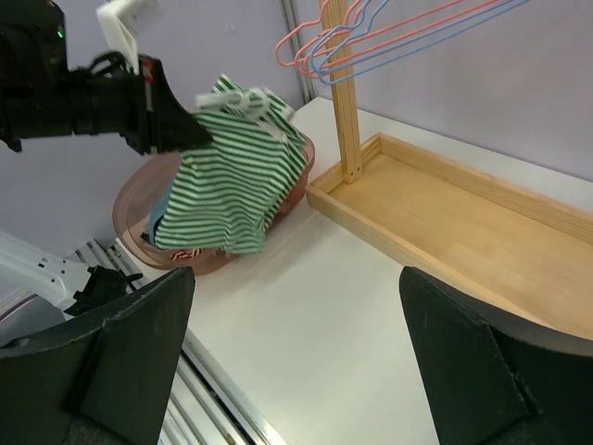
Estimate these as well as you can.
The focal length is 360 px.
What distance separates the point at [243, 340] from the camera? Reply in plain English.
The point at [243, 340] is at a depth of 610 mm.

distance from camera to the point at [140, 357]? Reply in plain English.
Seen from the camera, the point at [140, 357] lies at a depth of 99 mm.

How far apart are the point at [182, 253] and the point at [243, 340] in real space, point to point? Reply in plain English.
The point at [182, 253] and the point at [243, 340] are 218 mm apart.

